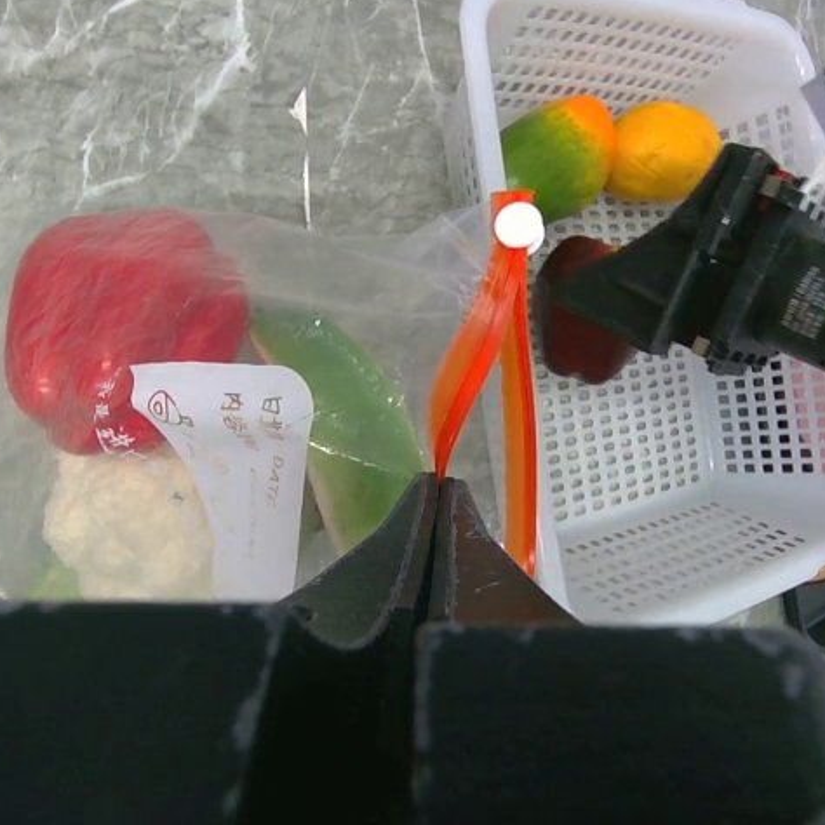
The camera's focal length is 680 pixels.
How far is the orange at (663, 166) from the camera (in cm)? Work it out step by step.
True size ≈ 6.2 cm
Opposite edges: (659, 202), (673, 102)
Size in the image = √((673 − 659)² + (202 − 102)²) = 101 px
Depth = focal length × true size / size in the image = 680 × 6.2 / 101 = 41.7 cm
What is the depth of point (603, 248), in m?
0.39
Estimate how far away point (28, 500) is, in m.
0.31
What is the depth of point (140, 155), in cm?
34.1
